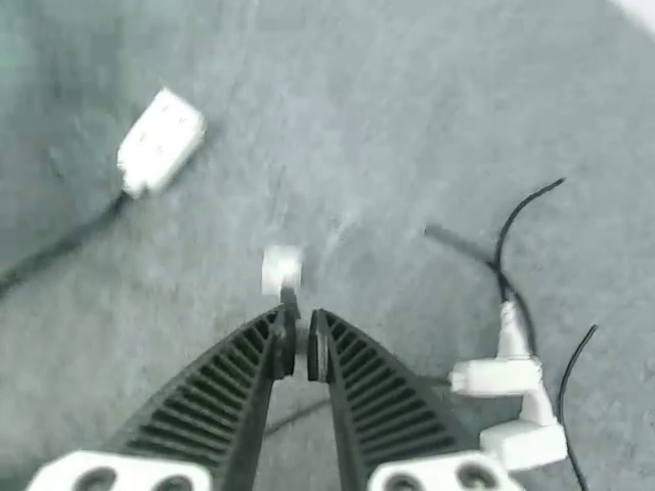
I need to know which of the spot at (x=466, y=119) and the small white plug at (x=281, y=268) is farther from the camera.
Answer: The spot at (x=466, y=119)
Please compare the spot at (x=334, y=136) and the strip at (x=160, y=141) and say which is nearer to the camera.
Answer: The strip at (x=160, y=141)
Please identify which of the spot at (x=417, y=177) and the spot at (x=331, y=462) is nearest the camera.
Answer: The spot at (x=331, y=462)
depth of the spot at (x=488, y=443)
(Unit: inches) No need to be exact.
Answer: 12 inches
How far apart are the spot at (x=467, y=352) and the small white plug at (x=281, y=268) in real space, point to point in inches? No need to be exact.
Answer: 6 inches
